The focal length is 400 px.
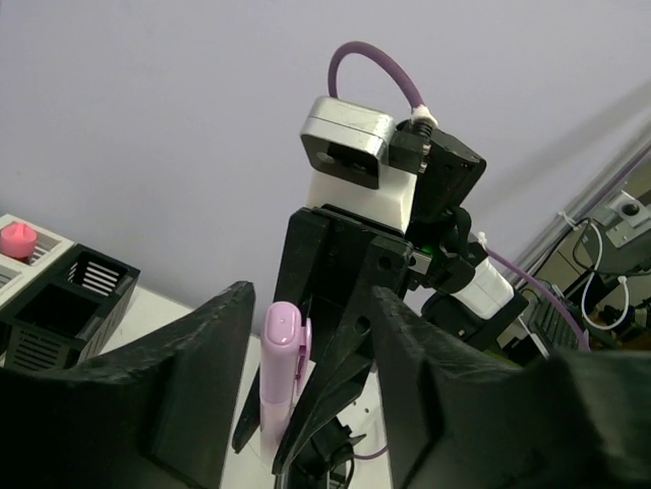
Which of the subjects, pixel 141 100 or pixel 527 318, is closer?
pixel 141 100

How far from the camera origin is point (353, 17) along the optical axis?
60.9 centimetres

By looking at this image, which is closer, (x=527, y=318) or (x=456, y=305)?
(x=456, y=305)

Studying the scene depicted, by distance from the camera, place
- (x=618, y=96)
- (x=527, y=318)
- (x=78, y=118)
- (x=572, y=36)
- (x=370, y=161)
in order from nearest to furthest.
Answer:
(x=370, y=161) → (x=572, y=36) → (x=618, y=96) → (x=78, y=118) → (x=527, y=318)

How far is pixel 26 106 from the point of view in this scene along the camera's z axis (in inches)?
26.99

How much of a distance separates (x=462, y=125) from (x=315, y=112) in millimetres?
556

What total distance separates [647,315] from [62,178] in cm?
477.9

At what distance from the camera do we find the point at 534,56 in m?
0.621

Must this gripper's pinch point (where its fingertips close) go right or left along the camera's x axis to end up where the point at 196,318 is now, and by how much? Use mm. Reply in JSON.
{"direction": "left", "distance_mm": 28}

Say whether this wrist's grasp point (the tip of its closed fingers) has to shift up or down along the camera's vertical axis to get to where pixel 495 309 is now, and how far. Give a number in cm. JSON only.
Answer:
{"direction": "down", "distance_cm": 6.1}

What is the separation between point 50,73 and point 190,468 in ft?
2.606

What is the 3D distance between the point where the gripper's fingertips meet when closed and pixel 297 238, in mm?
72

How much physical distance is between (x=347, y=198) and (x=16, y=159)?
0.786m

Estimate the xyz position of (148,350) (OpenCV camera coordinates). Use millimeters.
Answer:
(-37, 21, 83)

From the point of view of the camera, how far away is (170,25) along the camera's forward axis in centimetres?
62.3

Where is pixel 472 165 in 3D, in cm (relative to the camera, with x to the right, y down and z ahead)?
(10.0, -5.6, 27.2)

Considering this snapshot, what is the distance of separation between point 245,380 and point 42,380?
0.778 metres

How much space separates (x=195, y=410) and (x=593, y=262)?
0.780 meters

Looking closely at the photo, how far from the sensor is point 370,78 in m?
0.629

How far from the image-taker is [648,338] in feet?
11.725

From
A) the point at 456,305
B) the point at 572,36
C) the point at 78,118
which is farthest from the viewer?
the point at 78,118

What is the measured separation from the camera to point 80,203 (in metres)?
0.774

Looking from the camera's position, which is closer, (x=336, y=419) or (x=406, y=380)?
(x=406, y=380)

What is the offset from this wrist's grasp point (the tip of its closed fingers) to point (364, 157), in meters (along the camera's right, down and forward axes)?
(0.025, -0.060, 0.042)

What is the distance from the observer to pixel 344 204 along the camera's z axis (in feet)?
0.744

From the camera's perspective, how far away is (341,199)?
0.226m

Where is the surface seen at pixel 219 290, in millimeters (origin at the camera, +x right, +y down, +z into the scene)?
(-232, 93, 872)
